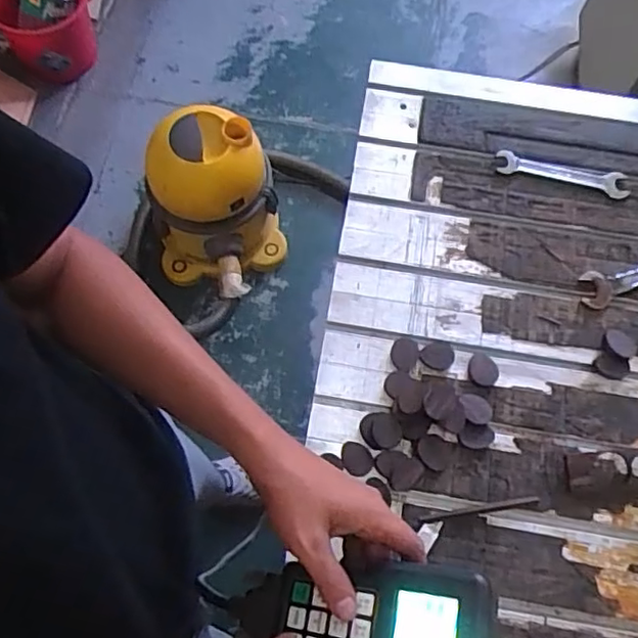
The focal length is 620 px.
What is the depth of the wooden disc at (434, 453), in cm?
75.5
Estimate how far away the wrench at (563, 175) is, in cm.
89.9
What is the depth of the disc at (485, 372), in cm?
79.6
